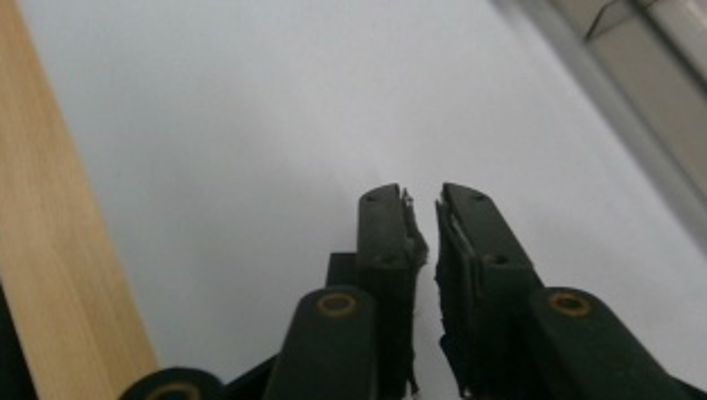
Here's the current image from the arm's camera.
1. Tell me how far into the scene point (391, 89) sits, measured from the camera. (Unit: mm) Answer in a sentence.
That's 151mm.
2. Compute the norm of the vector from point (269, 23) to point (638, 317). (Unit: mm) Tell me briefly.
About 141mm.
3. How far back from the lens is point (638, 317)? (Unit: mm) Tell me briefly.
Around 125mm.
4. Give the depth of point (254, 301) relative to the camera. (Unit: mm) Answer in a sentence.
Its depth is about 145mm.
5. Tell me the distance from the viewpoint to point (269, 23). (Unit: mm) Tell me briefly.
Estimated at 163mm.
